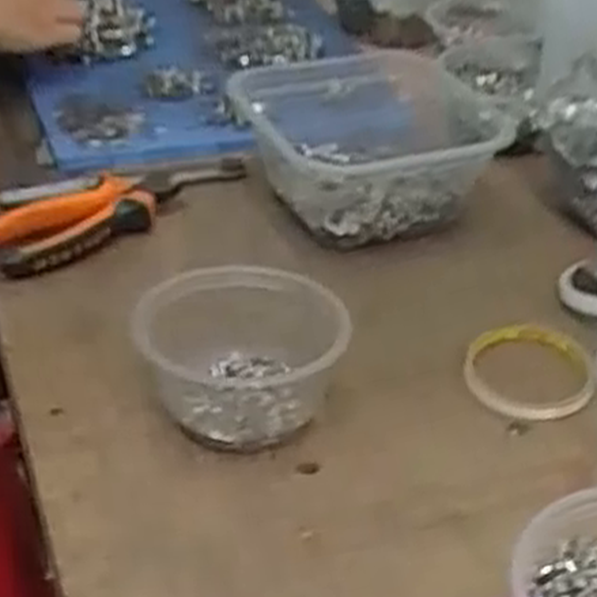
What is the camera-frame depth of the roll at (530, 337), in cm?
67.2
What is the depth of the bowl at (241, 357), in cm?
61.0
